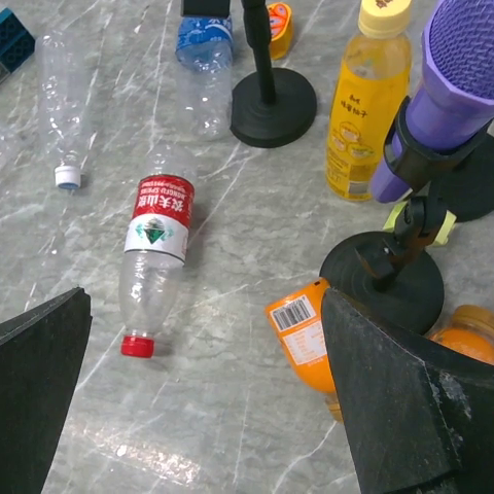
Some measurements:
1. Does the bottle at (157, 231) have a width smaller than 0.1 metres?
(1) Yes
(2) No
1
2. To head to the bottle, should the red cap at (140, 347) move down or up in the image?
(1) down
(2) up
2
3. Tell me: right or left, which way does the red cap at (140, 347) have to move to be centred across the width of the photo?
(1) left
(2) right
2
